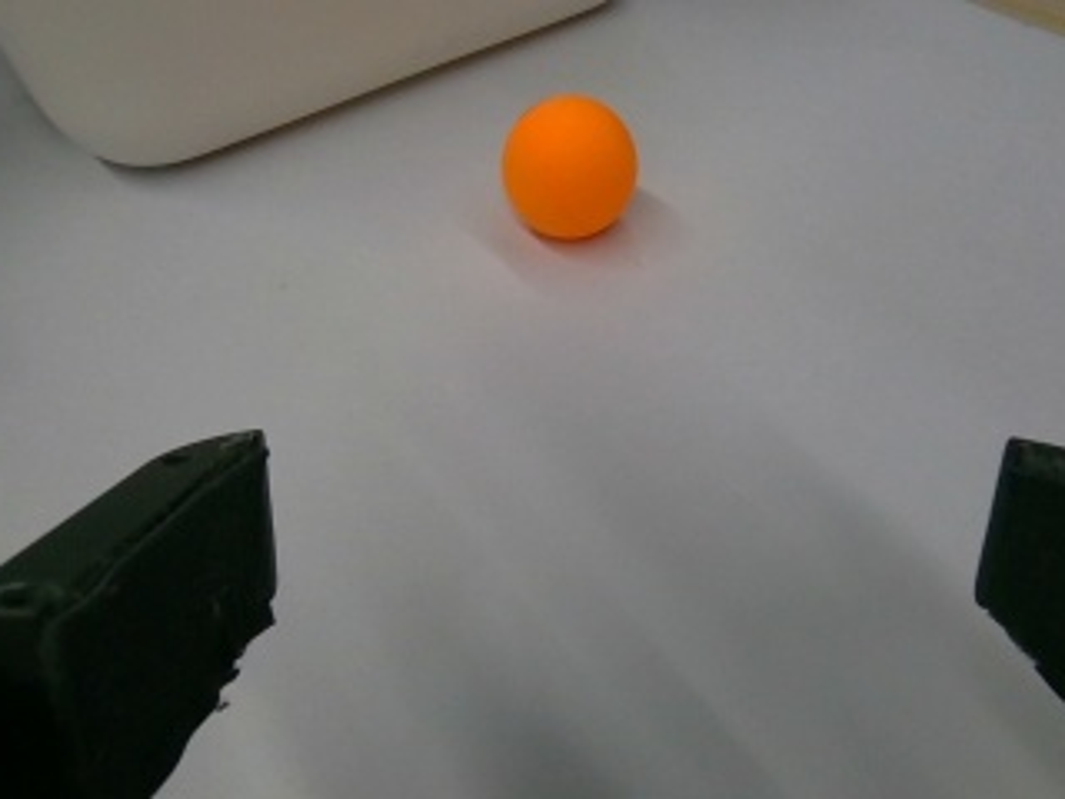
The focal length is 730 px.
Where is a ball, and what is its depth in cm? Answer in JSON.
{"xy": [567, 168], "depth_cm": 19.9}
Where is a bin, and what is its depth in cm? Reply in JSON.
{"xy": [264, 68], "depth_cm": 23.8}
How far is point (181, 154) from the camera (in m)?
0.241
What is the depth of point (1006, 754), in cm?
12.9
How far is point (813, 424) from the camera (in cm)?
17.5
